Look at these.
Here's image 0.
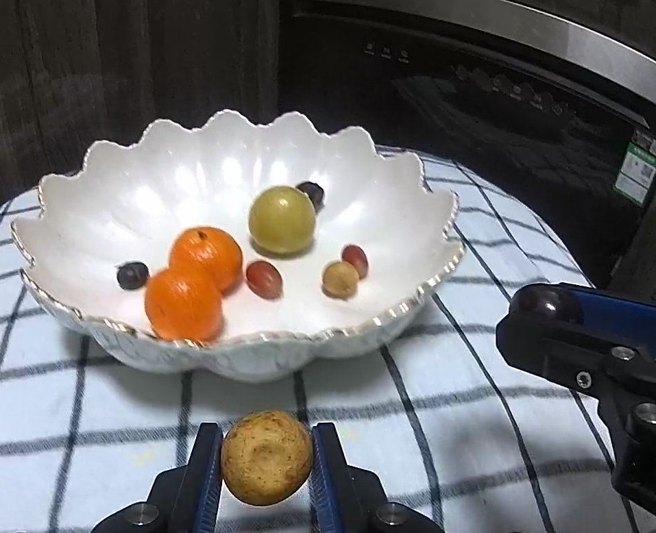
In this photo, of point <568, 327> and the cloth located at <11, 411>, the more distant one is the cloth located at <11, 411>.
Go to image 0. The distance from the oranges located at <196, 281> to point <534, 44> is 472 millimetres.
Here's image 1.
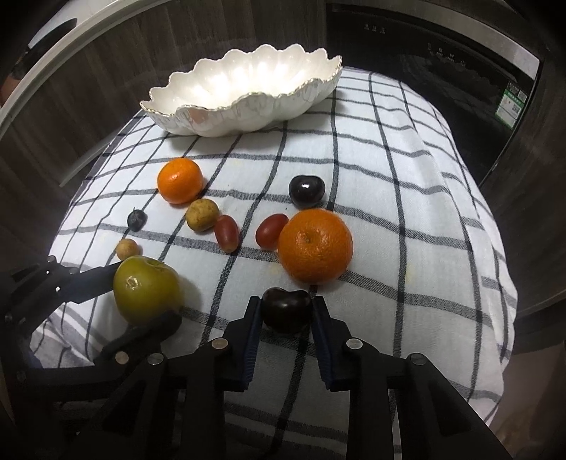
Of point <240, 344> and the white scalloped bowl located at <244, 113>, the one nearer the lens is point <240, 344>.
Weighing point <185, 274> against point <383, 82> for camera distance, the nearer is point <185, 274>.
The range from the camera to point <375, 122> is 229 millimetres.
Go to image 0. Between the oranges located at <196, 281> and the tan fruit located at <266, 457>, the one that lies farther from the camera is the oranges.
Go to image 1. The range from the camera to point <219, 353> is 72 millimetres.
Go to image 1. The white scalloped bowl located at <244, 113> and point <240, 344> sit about 190 millimetres from each other.
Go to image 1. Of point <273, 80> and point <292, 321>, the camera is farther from point <273, 80>.
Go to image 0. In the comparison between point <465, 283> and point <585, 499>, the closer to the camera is point <585, 499>.
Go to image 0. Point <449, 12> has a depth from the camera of 458 millimetres.
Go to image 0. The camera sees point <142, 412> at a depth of 194 millimetres.
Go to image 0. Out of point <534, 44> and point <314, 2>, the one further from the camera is point <314, 2>.
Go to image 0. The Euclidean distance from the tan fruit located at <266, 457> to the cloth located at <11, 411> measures 180 millimetres.
